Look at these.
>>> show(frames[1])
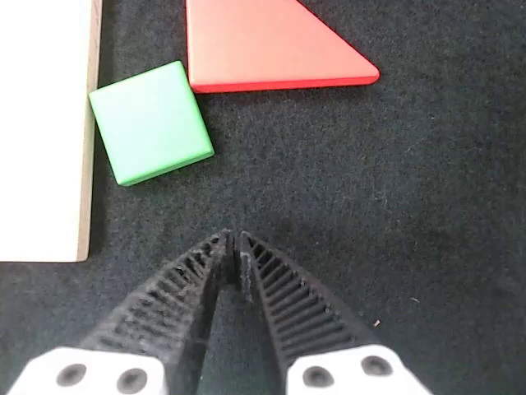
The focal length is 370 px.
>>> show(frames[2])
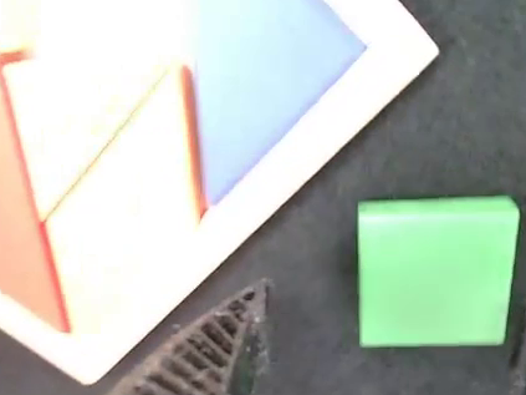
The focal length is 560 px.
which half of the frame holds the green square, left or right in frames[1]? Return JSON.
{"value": "left"}
